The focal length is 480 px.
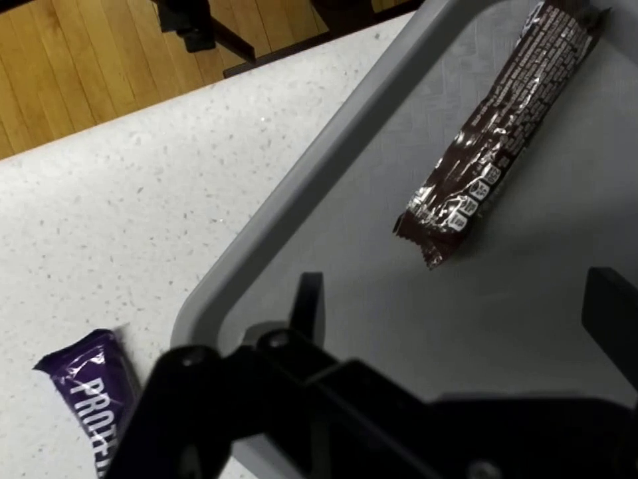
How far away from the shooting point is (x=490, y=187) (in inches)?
8.30

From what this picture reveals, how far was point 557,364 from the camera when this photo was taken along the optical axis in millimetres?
245

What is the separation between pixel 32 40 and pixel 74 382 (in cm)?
119.9

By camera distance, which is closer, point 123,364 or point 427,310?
point 427,310

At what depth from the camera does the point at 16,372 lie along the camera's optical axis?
0.314 m

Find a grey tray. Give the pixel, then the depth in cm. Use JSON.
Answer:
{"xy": [325, 173], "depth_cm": 24.3}

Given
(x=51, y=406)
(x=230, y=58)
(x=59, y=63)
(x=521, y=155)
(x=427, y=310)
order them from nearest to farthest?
(x=521, y=155)
(x=427, y=310)
(x=51, y=406)
(x=230, y=58)
(x=59, y=63)

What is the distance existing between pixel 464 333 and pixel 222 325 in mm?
134

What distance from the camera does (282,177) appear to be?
0.857 ft

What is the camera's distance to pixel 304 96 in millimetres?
252

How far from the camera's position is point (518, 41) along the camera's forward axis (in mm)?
207

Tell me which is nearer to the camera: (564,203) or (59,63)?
(564,203)

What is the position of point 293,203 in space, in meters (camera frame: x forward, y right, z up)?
(0.245, -0.012, 0.018)

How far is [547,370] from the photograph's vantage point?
0.247 meters

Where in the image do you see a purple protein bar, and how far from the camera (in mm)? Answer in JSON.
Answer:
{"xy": [92, 393], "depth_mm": 282}

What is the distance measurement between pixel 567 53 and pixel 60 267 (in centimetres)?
28.8

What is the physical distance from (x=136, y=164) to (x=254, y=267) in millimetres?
87

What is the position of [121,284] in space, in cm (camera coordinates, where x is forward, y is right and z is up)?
(29.0, -11.2, -2.6)

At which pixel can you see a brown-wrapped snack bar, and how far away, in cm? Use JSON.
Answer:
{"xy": [498, 136], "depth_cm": 20.6}

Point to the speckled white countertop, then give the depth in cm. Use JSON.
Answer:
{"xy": [100, 239], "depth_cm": 28.8}

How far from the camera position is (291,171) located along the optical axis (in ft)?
0.790
